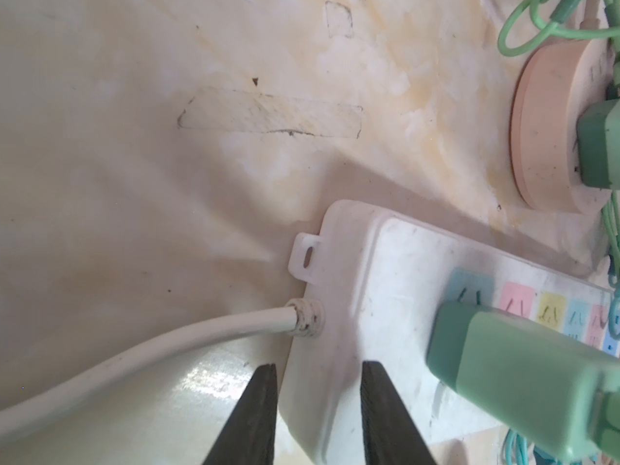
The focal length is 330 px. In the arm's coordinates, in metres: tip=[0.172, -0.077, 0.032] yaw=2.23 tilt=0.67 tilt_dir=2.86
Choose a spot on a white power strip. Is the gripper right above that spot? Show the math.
White power strip: pixel (381, 267)
Where the gripper would land: (271, 342)
Offset right in the image ≈ 0.024 m
Offset up in the image ≈ 0.029 m
Image right, in the arm's axes = (cos(yaw), sin(yaw)) = (cos(2.23), sin(2.23)) = (-0.612, 0.790)
Image up, in the arm's axes = (-sin(yaw), cos(yaw)) = (-0.790, -0.612)
Move = offset right × image right + offset up × image up = 0.024 × (-0.612, 0.790) + 0.029 × (-0.790, -0.612) = (-0.038, 0.001) m
Target = tip + move = (0.172, -0.077) + (-0.038, 0.001) = (0.134, -0.076) m
Length of the move = √((-0.038)² + 0.001²) = 0.038 m
Lined up (within 0.02 m)? 0.038 ≥ 0.02, so no
